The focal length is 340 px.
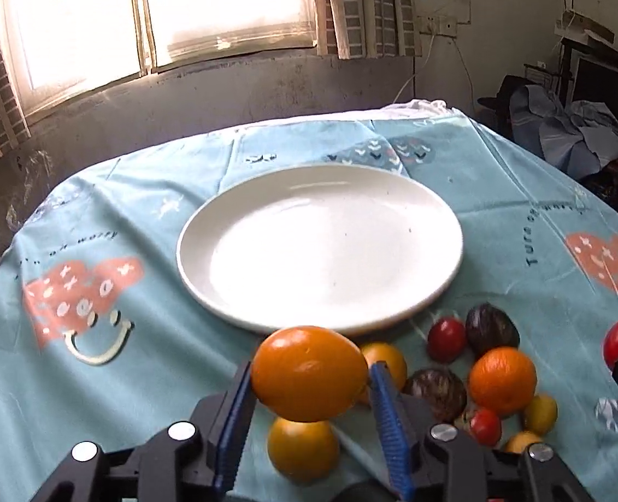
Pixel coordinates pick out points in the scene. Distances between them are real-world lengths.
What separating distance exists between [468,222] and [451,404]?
0.220 meters

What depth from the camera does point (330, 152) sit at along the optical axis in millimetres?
484

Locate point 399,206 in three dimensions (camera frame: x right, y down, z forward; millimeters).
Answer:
(98, -49, 355)

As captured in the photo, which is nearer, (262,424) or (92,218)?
(262,424)

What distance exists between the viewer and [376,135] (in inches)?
19.67

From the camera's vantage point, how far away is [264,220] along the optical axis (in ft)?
1.163

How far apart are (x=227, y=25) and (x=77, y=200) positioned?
0.762 m

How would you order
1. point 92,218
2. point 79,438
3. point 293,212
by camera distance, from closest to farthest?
1. point 79,438
2. point 293,212
3. point 92,218

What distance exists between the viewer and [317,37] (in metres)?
0.886

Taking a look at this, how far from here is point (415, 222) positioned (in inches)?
13.03

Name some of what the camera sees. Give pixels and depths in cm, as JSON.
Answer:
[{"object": "empty white plate", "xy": [194, 270], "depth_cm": 27.6}, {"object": "orange fruit", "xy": [309, 362], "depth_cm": 10.1}, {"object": "blue patterned tablecloth", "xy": [39, 401], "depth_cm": 18.5}]

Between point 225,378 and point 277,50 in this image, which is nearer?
point 225,378

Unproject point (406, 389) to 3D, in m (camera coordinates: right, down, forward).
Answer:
(0.059, 0.083, 0.185)

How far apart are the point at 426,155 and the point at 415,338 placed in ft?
1.016

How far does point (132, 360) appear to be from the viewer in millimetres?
225

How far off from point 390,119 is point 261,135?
0.849 ft

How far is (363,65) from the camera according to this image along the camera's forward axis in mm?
1049

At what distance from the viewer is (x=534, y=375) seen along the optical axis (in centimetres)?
16.2
